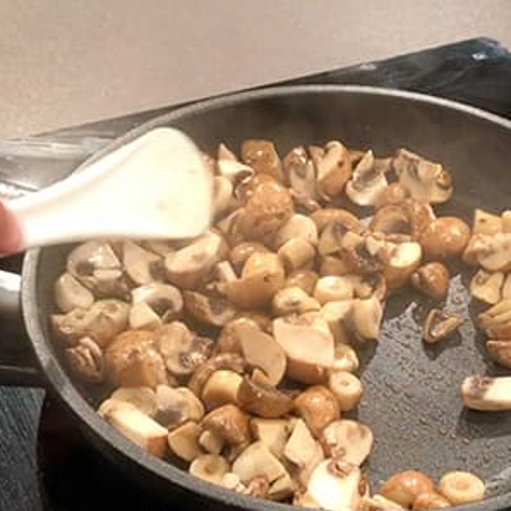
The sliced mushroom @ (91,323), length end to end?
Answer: about 33 millimetres
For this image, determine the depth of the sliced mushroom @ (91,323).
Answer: about 707 millimetres
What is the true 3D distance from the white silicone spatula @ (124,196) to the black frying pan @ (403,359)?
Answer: about 148 millimetres
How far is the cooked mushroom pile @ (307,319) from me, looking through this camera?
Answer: about 723 millimetres
